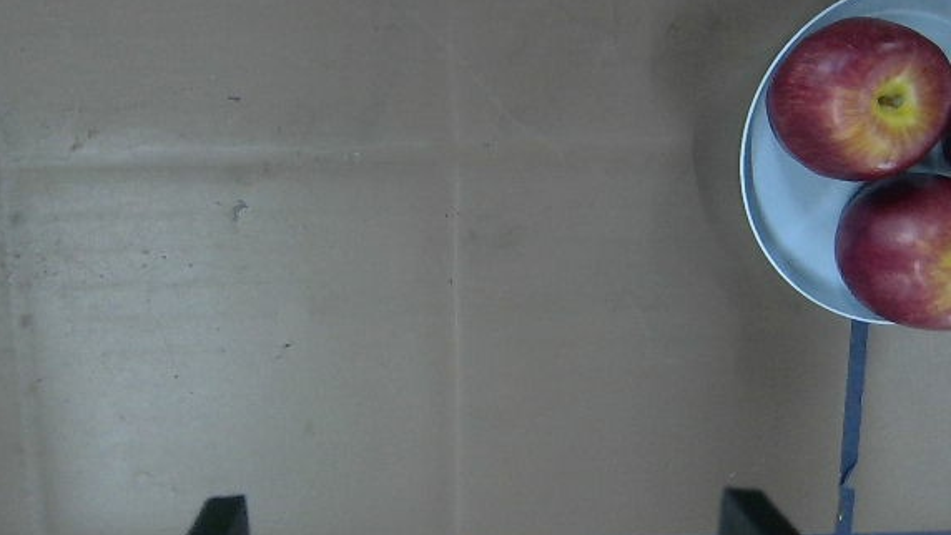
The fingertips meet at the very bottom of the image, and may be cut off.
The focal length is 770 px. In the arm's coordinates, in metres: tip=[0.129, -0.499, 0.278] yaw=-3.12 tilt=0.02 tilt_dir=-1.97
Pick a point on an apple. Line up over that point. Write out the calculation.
Apple: at (860, 92)
Going straight down, the gripper lands at: (443, 295)
Error right in the image ≈ 0.191 m
Error up in the image ≈ 0.103 m
Image right, in the arm's axes = (cos(yaw), sin(yaw)) = (cos(-3.12), sin(-3.12)) = (-1.000, -0.022)
Image up, in the arm's axes = (-sin(yaw), cos(yaw)) = (0.022, -1.000)
Move = error right × image right + error up × image up = 0.191 × (-1.000, -0.022) + 0.103 × (0.022, -1.000) = (-0.189, -0.107) m
New position = tip + move = (0.129, -0.499) + (-0.189, -0.107) = (-0.060, -0.606) m
Length of the move = √((-0.189)² + (-0.107)²) = 0.217 m
Lined up before moving (within 0.02 m)? 0.217 ≥ 0.02, so no
